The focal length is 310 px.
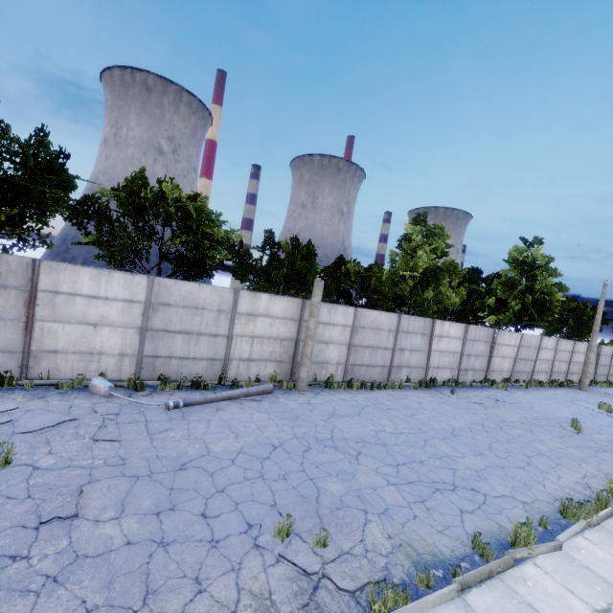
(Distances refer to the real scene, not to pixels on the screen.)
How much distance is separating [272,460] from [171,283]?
696 centimetres

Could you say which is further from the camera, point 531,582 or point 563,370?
point 563,370

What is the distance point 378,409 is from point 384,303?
8.73 m

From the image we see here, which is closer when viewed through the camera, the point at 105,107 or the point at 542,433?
the point at 542,433

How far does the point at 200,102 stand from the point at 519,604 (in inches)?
3532

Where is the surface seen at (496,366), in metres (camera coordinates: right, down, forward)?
(12.90, 4.06, 20.80)

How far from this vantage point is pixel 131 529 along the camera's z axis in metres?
4.79

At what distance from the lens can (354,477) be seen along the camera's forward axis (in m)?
7.19

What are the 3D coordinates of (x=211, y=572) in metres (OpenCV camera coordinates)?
(-1.34, 3.74, 4.31)

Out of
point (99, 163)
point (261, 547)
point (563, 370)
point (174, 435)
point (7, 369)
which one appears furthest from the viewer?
point (99, 163)

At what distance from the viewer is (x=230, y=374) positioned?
40.3ft

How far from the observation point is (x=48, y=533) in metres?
4.48

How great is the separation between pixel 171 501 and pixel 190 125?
3323 inches

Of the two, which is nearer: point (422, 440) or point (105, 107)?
point (422, 440)

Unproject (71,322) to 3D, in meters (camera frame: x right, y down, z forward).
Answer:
(-7.40, 0.50, 9.65)

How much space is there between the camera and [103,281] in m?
9.91

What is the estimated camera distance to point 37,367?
941 centimetres

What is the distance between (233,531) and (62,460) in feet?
12.6

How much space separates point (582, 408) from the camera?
18125 mm

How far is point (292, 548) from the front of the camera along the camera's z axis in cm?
493

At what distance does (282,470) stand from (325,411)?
4.16m

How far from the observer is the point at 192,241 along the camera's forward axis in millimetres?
16125

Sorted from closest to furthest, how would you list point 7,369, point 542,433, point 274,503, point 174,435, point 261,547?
1. point 261,547
2. point 274,503
3. point 174,435
4. point 7,369
5. point 542,433
